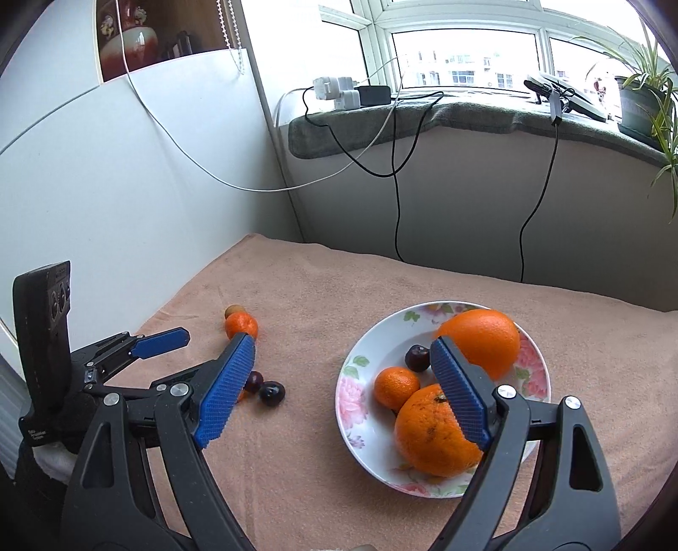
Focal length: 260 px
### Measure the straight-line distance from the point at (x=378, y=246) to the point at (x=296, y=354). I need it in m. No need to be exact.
0.32 meters

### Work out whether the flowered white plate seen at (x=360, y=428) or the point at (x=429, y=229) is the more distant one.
the point at (x=429, y=229)

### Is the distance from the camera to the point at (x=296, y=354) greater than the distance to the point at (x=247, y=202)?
no

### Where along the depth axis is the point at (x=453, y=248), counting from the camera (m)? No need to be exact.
0.44 meters

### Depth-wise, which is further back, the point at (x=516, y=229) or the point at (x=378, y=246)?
the point at (x=378, y=246)

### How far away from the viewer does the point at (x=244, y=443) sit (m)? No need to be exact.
0.19 meters

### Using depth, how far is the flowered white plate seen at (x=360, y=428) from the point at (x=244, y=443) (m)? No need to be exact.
0.11 meters

